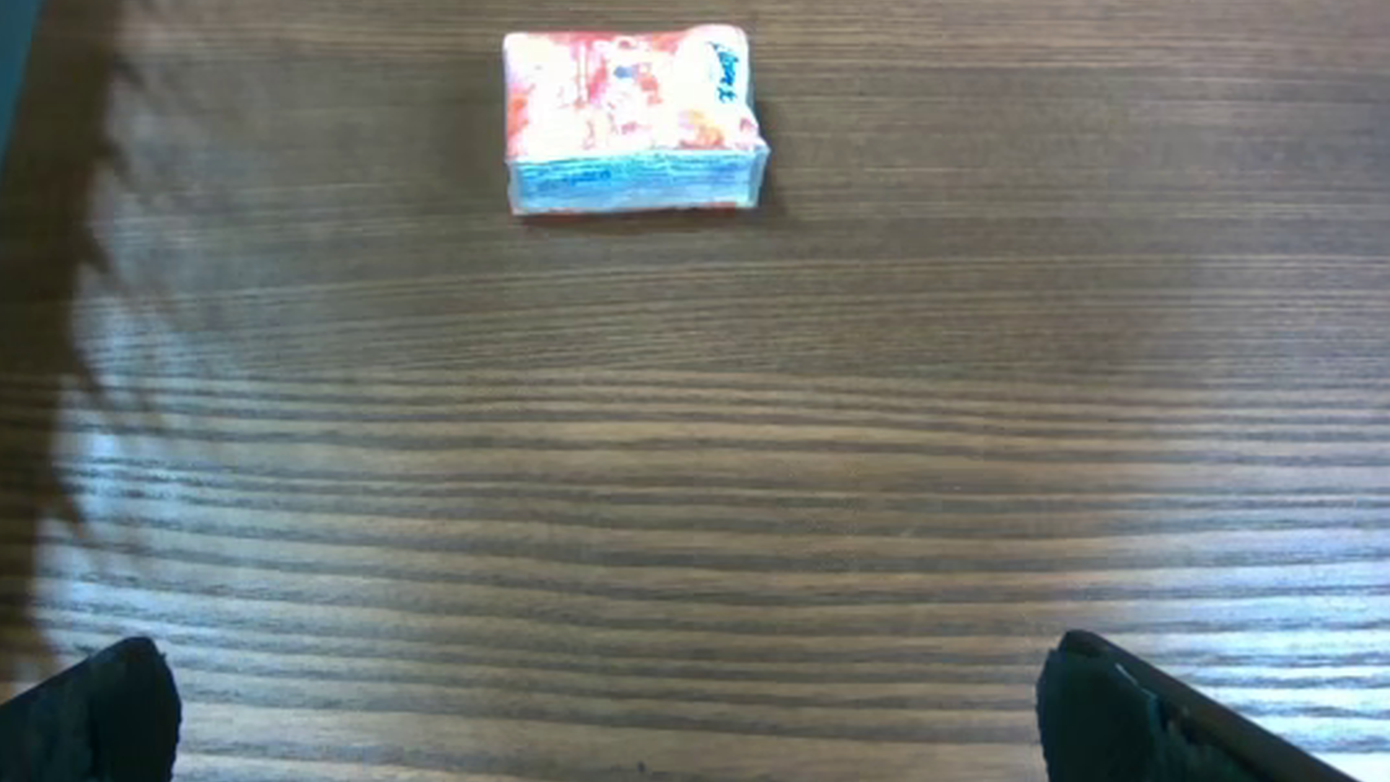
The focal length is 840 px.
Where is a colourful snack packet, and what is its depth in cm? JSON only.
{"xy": [630, 112], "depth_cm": 23.7}
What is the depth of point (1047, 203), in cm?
26.7
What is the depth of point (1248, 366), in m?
0.24
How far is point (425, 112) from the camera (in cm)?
27.4
